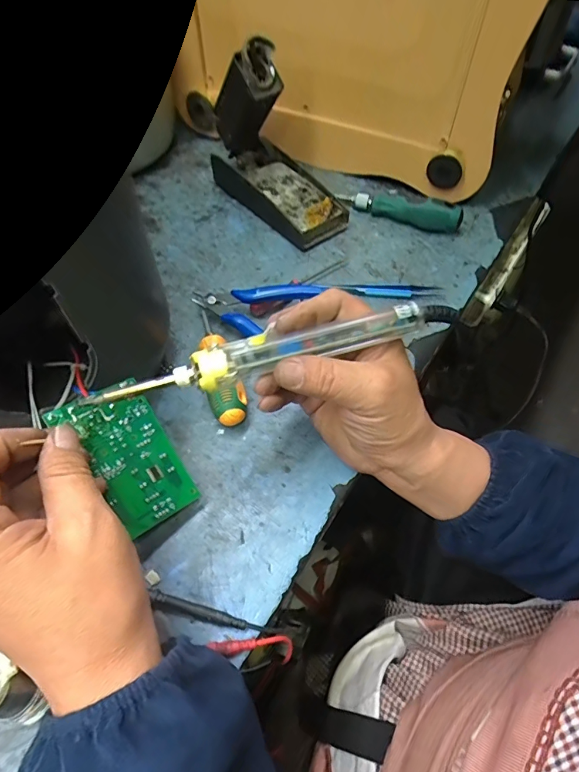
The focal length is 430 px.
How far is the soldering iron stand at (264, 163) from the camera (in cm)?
44.5
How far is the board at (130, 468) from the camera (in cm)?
29.3
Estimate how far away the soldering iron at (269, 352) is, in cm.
26.9
